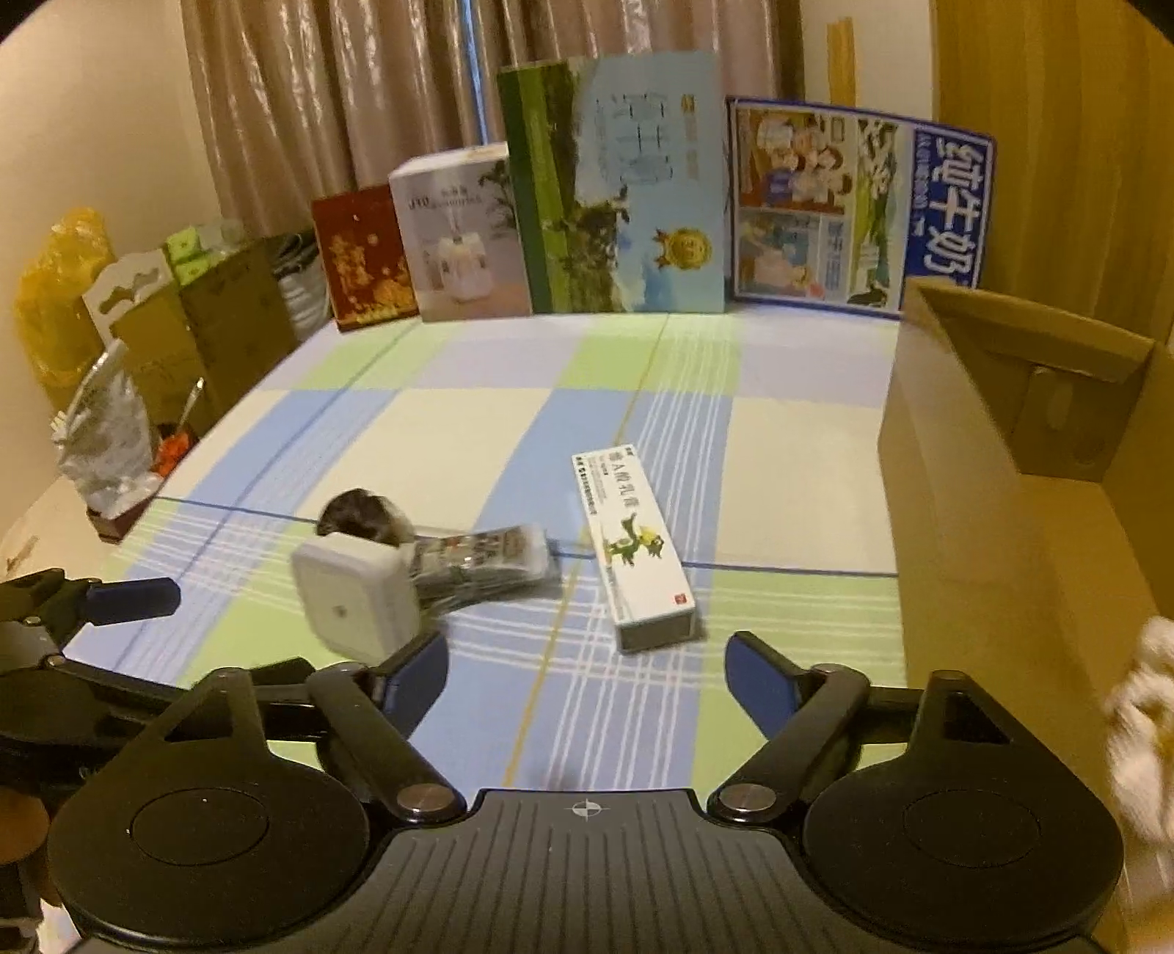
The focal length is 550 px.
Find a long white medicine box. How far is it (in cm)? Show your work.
Pixel: (637, 549)
Edges: (596, 557), (670, 538)
Size in pixels = sqrt((670 - 596)^2 + (557 - 538)^2) = 76 px
Physical size: about 3.8 cm
Depth = focal length * physical size / size in pixels = 550 * 3.8 / 76 = 27.5 cm
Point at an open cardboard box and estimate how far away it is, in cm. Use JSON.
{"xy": [1028, 470], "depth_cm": 30.4}
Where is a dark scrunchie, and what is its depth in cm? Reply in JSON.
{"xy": [364, 514], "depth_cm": 30.5}
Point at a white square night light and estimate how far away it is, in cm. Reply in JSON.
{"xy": [356, 604], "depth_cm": 24.1}
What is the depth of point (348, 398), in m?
0.480
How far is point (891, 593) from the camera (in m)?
0.261
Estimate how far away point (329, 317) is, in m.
1.408
